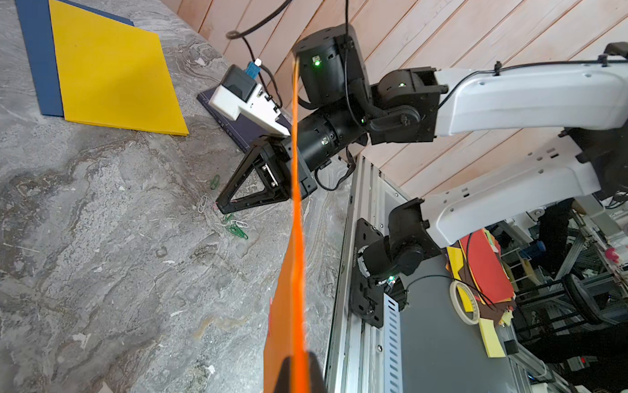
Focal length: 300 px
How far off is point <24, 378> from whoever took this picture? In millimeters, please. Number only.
222
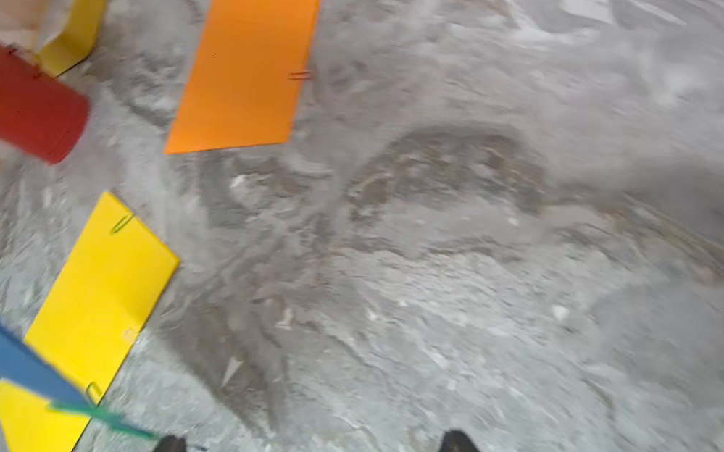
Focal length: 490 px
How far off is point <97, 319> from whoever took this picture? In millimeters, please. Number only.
409
